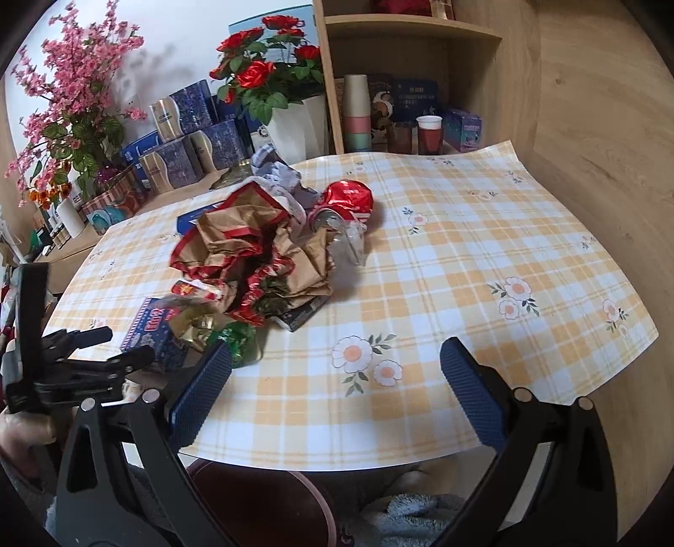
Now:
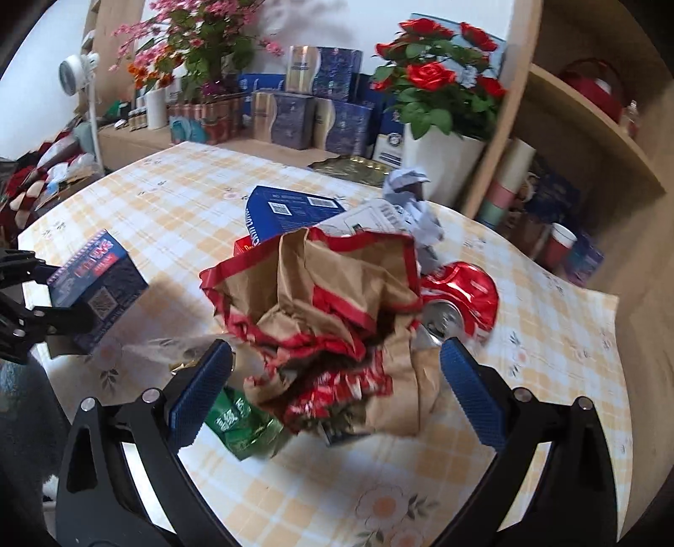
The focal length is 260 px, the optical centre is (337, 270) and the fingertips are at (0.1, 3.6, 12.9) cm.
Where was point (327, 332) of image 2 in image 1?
[238, 250]
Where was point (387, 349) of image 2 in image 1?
[277, 243]
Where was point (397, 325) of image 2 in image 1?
[277, 229]
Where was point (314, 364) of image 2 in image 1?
[244, 273]
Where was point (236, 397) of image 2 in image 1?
[222, 329]
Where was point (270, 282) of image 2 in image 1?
[201, 245]
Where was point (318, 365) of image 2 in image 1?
[247, 273]
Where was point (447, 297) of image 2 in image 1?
[324, 207]
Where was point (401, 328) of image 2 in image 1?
[280, 229]
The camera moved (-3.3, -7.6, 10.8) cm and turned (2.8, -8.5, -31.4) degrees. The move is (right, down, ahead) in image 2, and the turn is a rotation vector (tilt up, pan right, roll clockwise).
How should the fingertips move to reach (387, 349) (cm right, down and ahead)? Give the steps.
In image 1: (277, 243)
Lens distortion: small
Corrected for the turn = (277, 243) rotated by (-2.8, 8.5, 31.4) degrees = (334, 239)
Shift in y = 239 - 349 = -110 px
Pixels from centre = 239 - 270 = -31 px
Depth = (focal length * move down - pixels from centre * move ahead) / shift = (260 * (-7.6) - (-31) * 10.8) / (-110) = (-1976 - (-334.8)) / (-110) = -1641.2 / (-110) = 14.9 cm
Right of the camera ≈ 3.0 cm
Down from the camera ≈ 4.7 cm
Offset = (right, down, depth) - fingertips = (3.0, 4.7, 14.9) - (0.1, 3.6, 12.9) = (2.9, 1.1, 2.0) cm
Between the fingers? no
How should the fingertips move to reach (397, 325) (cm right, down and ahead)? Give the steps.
In image 1: (277, 229)
Lens distortion: small
Corrected for the turn = (277, 229) rotated by (-2.8, 8.5, 31.4) degrees = (341, 227)
Shift in y = 227 - 325 = -98 px
Pixels from centre = 227 - 270 = -43 px
Depth = (focal length * move down - pixels from centre * move ahead) / shift = (260 * (-7.6) - (-43) * 10.8) / (-98) = (-1976 - (-464.4)) / (-98) = -1511.6 / (-98) = 15.4 cm
Right of the camera ≈ 3.7 cm
Down from the camera ≈ 3.4 cm
Offset = (right, down, depth) - fingertips = (3.7, 3.4, 15.4) - (0.1, 3.6, 12.9) = (3.6, -0.2, 2.5) cm
Between the fingers? no
